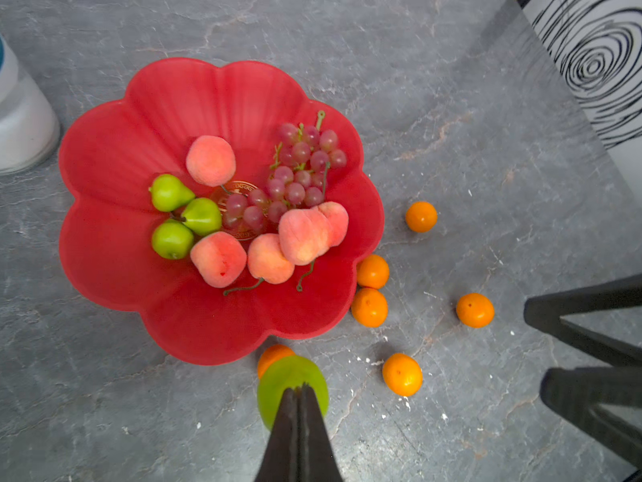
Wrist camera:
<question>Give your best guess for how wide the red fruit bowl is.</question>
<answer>That'd be about 24.4 cm.</answer>
